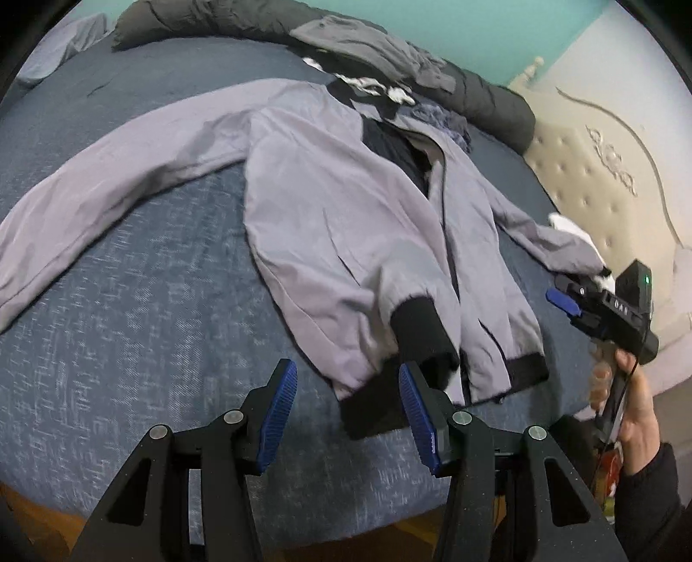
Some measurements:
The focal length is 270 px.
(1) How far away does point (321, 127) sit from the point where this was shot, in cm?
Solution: About 33.1 centimeters.
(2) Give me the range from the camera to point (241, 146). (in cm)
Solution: Estimated at 27.9 centimeters.
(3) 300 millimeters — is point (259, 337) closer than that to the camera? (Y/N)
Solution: Y
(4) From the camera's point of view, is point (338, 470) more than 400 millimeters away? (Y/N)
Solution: N
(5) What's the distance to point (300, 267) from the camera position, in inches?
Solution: It's about 8.5 inches away.
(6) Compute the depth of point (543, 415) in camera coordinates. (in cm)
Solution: It's about 30.6 centimeters away.
